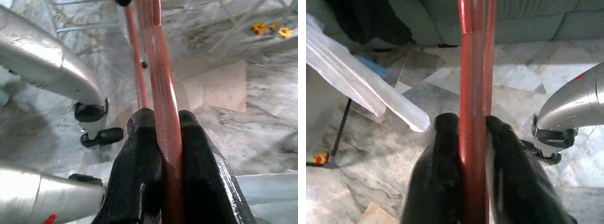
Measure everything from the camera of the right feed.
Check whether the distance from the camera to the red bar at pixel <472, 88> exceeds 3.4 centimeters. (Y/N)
Y
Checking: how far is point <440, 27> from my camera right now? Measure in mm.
Looks like 874 millimeters.
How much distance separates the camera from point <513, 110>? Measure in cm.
It's about 85.2 centimeters away.
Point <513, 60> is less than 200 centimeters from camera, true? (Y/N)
Y
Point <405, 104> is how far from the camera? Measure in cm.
It's roughly 56.1 centimeters from the lens.
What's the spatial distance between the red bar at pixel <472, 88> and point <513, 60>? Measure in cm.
The distance is about 96.2 centimeters.
